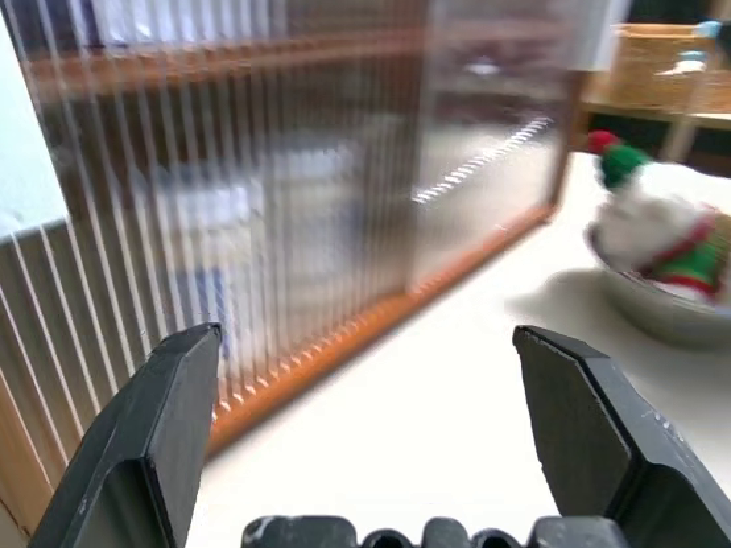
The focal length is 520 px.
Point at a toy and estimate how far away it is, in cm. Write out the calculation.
Location: (661, 231)
Endpoints: (647, 280), (693, 171)
Size in pixels = sqrt((693 - 647)^2 + (280 - 171)^2) = 118 px
Actual size: about 7.2 cm
Distance = focal length * actual size / size in pixels = 520 * 7.2 / 118 = 31.7 cm
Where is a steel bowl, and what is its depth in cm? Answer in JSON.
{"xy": [682, 321], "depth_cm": 30.3}
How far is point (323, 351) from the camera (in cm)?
28.7
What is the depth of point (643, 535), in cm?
7.1
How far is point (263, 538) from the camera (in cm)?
5.9
